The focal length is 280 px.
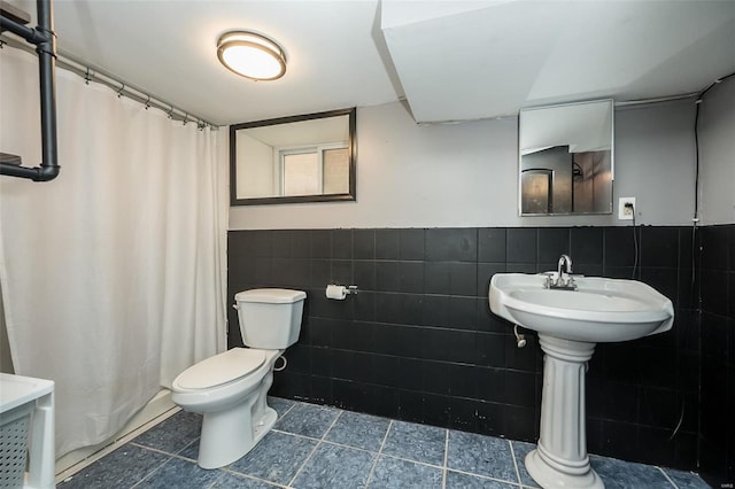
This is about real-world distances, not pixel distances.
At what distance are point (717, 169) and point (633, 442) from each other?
1.34 m

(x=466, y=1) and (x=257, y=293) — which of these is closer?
(x=466, y=1)

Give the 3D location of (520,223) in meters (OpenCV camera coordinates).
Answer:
(0.85, -0.12, 1.56)

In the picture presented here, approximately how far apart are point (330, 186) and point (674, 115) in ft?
6.26

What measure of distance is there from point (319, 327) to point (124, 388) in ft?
3.58

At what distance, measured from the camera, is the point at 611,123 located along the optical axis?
1401 millimetres

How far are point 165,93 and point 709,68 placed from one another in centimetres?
265

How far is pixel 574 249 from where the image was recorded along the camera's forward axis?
1470 millimetres

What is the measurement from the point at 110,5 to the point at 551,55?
1687 mm

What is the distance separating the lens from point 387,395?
1.77m

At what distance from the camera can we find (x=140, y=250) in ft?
5.31

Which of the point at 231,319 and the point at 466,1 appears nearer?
the point at 466,1

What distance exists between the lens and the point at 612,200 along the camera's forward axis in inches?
55.9

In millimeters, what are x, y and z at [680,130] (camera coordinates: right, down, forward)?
(1510, -551, 1364)

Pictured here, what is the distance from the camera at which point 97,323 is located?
1411 mm

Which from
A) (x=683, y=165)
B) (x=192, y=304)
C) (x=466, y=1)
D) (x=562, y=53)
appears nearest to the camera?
(x=466, y=1)

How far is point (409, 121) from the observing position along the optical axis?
1.74 m

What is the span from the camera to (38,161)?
125cm

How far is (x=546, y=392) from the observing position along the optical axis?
134cm

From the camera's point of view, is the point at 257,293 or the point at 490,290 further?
the point at 257,293

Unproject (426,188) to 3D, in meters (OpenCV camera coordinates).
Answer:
(0.36, -0.34, 1.71)

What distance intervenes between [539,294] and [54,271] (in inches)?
90.0

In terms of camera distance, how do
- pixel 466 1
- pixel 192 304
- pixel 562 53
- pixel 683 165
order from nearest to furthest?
pixel 466 1
pixel 562 53
pixel 683 165
pixel 192 304
